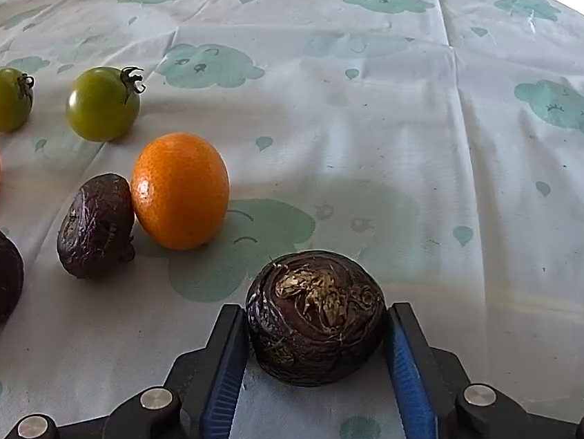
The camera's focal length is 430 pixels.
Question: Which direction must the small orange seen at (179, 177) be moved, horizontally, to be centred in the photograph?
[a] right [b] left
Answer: [a]

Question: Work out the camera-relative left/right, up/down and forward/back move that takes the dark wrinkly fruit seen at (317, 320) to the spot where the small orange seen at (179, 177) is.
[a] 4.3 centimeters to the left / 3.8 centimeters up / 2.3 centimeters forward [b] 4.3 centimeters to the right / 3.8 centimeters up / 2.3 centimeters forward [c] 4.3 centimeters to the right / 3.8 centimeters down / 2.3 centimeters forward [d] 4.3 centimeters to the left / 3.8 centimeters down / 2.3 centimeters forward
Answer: [a]

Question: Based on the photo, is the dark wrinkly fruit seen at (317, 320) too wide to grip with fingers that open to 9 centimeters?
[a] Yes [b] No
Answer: [b]

